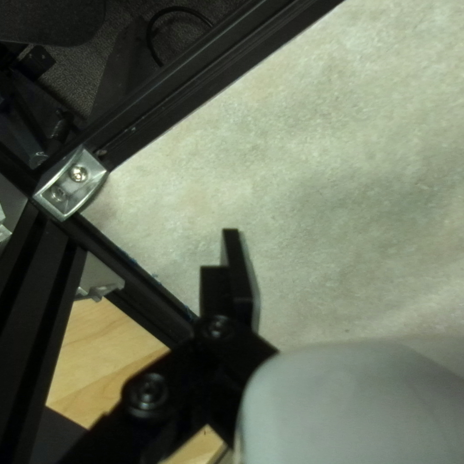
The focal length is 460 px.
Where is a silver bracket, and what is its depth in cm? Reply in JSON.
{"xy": [71, 182], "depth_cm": 22.6}
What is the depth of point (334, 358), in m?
0.078
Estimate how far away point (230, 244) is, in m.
0.134
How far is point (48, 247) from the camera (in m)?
0.213
